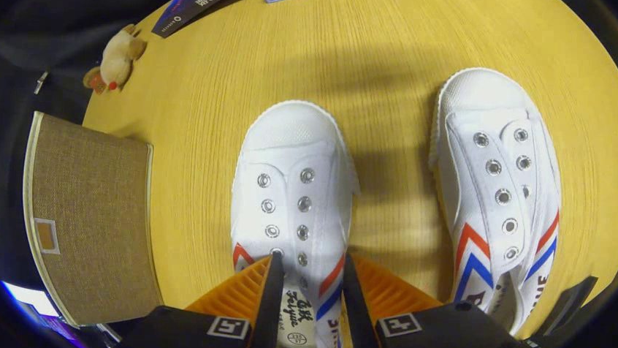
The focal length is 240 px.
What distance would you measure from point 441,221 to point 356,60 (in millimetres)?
163

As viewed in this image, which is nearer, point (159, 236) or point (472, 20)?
point (472, 20)

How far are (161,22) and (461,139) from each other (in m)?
0.49

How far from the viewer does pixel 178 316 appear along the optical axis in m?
0.07

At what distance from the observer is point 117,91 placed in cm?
36.6

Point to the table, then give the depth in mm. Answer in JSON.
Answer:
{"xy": [380, 51], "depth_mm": 176}

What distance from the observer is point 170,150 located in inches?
10.02

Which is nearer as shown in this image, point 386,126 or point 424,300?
point 424,300

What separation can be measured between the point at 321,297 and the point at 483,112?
0.15 meters

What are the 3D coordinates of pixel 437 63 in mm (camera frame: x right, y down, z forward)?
(105, -102, 156)

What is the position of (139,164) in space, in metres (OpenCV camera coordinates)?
(-0.214, -0.011, 0.249)

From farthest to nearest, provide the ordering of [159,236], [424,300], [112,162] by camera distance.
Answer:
[159,236] → [112,162] → [424,300]

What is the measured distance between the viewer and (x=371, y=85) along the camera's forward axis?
0.17 meters

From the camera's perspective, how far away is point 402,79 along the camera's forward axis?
0.544ft

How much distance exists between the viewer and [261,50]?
22.6cm

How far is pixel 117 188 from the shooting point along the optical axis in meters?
0.21

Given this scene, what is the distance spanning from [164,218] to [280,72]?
22.7 centimetres

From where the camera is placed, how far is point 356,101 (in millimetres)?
178
